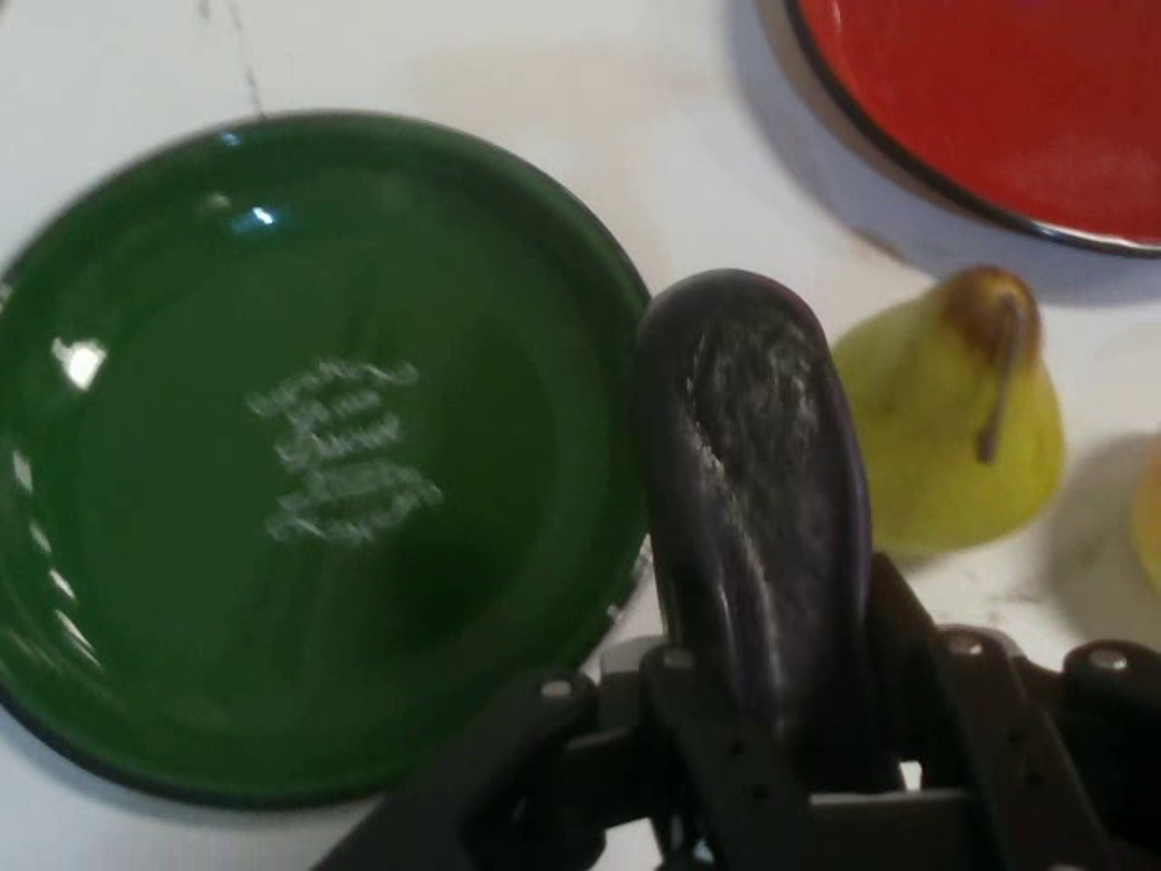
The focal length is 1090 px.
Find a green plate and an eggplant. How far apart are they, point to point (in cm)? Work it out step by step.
Green plate: at (165, 547), depth ≈ 33.7 cm
Eggplant: at (757, 474), depth ≈ 16.7 cm
Gap in the image plane ≈ 15.6 cm
Depth gap = 33.7 − 16.7 = 17.0 cm
Straight-line distance = √(gap in the image plane² + depth gap²) = √(15.6² + 17.0²) = 23.1 cm
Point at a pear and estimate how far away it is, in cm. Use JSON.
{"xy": [953, 436], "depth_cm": 29.3}
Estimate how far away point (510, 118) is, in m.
0.405
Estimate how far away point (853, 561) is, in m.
0.164
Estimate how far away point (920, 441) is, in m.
0.298
